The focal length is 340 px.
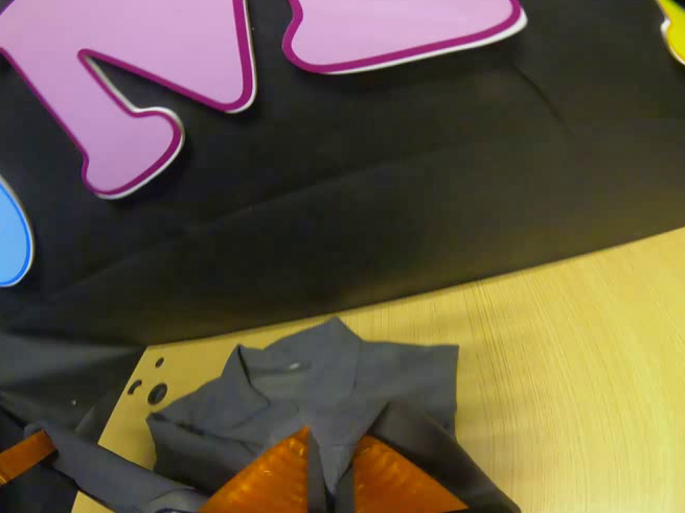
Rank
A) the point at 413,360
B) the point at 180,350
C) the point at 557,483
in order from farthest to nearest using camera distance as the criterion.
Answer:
1. the point at 180,350
2. the point at 413,360
3. the point at 557,483

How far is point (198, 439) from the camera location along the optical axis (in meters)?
0.35

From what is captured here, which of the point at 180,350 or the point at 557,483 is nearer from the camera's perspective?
the point at 557,483

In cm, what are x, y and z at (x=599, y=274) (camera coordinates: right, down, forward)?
(33.4, 1.6, 34.2)

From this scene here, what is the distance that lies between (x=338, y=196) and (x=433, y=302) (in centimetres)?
21.5

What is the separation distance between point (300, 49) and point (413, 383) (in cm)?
34.9

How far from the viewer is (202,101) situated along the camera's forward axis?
21.5 cm

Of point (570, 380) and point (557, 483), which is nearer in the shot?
point (557, 483)

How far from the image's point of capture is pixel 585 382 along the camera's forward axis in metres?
0.24

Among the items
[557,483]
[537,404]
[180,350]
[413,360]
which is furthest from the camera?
[180,350]

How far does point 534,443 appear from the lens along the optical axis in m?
0.21

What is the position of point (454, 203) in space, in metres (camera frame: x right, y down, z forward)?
(0.110, -0.061, 0.315)

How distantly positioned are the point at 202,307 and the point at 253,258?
15.8cm

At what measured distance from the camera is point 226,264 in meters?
0.39

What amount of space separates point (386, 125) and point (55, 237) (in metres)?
0.42

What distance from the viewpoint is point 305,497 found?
77 millimetres

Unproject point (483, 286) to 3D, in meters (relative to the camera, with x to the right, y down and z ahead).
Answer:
(0.187, 0.042, 0.414)

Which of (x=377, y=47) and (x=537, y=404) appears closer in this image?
(x=377, y=47)

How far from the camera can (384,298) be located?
1.490 ft

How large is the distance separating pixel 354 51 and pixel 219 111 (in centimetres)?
11.2

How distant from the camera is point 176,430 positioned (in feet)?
1.20

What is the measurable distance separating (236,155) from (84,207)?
0.657 feet

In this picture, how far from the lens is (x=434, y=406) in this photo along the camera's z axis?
0.936ft
